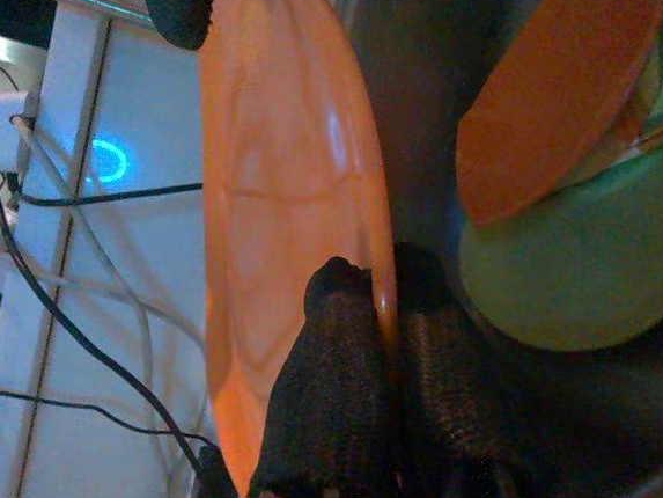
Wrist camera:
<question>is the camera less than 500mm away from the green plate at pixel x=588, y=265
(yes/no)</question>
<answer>Yes</answer>
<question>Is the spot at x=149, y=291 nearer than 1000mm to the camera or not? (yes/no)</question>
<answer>Yes</answer>
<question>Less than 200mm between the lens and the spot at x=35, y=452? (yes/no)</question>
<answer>No</answer>
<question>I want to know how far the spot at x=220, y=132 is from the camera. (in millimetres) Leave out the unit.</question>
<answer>226</answer>
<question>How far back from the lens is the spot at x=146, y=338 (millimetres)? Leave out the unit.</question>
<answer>439</answer>
